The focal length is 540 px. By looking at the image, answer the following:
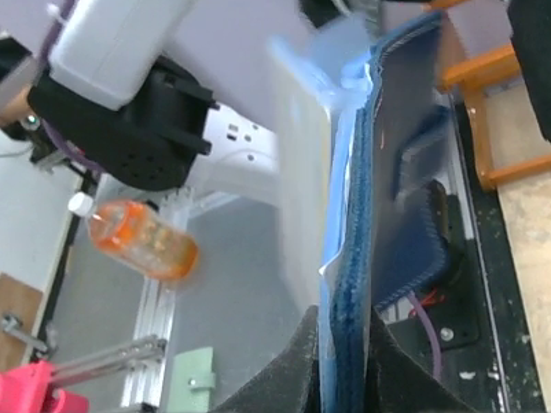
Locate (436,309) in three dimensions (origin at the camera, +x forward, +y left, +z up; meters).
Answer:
(0.594, -0.184, -0.117)

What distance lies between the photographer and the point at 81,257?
3.037 meters

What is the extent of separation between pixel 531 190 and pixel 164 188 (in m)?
0.413

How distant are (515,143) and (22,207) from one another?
284.9cm

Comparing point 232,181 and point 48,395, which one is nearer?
point 232,181

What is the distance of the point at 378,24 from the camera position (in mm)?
177

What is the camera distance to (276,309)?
752mm

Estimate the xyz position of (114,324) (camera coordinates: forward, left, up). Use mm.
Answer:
(2481, 713, -532)

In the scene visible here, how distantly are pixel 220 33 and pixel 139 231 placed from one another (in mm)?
312

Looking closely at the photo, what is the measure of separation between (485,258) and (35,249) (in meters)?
2.803

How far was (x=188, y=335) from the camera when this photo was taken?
0.840m

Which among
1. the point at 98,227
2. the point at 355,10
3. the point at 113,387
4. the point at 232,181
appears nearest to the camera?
the point at 355,10

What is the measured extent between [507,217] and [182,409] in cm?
50.7

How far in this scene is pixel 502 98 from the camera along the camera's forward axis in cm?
70.2

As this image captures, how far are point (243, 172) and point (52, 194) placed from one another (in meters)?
2.968

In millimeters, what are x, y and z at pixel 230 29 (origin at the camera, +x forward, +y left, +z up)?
(729, 56, 227)

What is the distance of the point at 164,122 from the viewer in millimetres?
436

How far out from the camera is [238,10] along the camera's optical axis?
0.706 meters

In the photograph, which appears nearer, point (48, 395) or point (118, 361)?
point (118, 361)

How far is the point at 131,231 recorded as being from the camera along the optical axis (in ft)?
2.737

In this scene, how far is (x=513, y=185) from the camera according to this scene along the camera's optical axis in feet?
2.040

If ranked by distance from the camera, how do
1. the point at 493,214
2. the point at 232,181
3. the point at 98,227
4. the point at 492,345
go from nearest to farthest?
the point at 232,181
the point at 492,345
the point at 493,214
the point at 98,227
